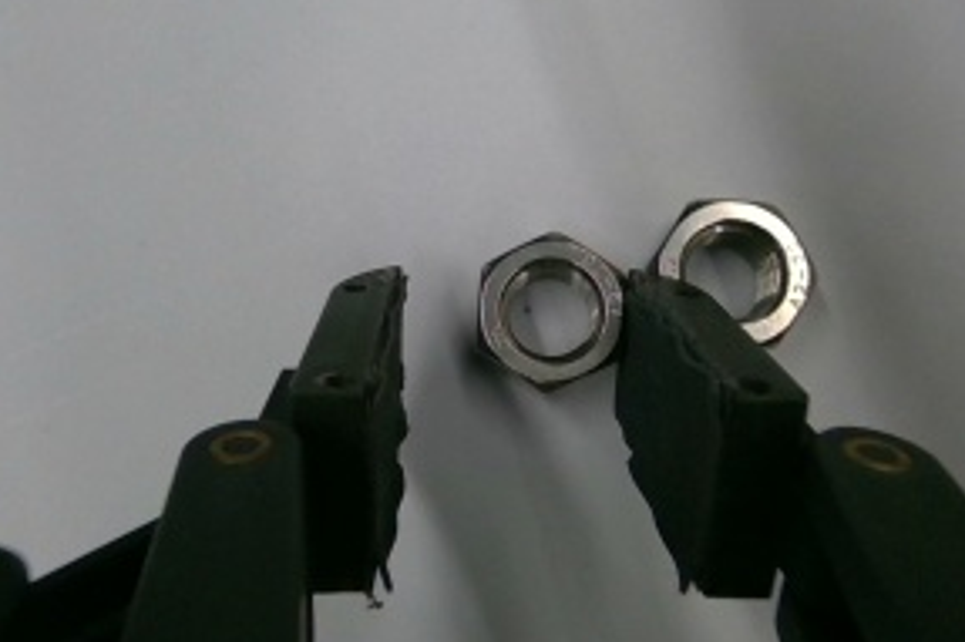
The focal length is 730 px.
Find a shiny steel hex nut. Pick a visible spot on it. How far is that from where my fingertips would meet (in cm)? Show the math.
Where the fingertips would meet: at (497, 314), depth: about 11.2 cm
Shiny steel hex nut: at (553, 260), depth: about 10.9 cm
Forward = object depth - fingertip depth = 10.9 - 11.2 = -0.3 cm
Right of the fingertips: about 0.8 cm
Down from the fingertips: about -0.8 cm
Straight-line distance = sqrt(forward^2 + right^2 + down^2) = sqrt((-0.3)^2 + 0.8^2 + (-0.8)^2) = 1.2 cm
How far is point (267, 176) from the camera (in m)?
0.127
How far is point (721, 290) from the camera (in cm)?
11.5
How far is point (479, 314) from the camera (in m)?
0.113
